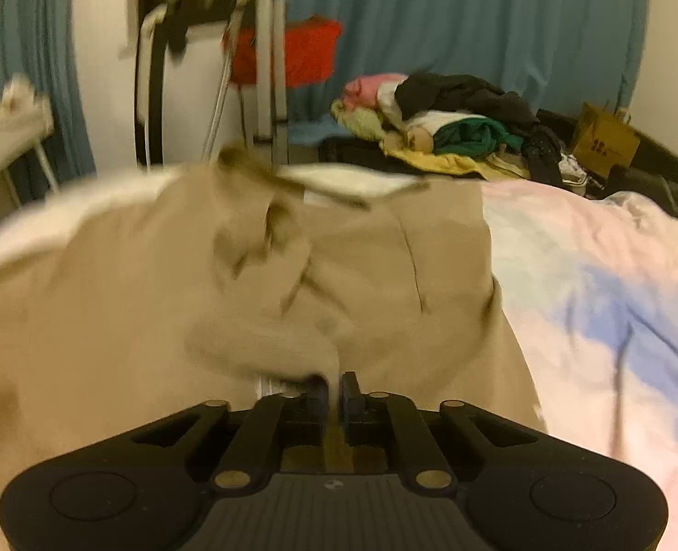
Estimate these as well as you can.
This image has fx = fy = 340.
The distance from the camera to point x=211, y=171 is 278 mm.
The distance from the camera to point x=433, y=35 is 1125 mm.
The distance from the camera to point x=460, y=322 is 211 mm.
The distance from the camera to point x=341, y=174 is 399 mm.
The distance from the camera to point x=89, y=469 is 48 mm.
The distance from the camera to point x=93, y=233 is 228 mm.
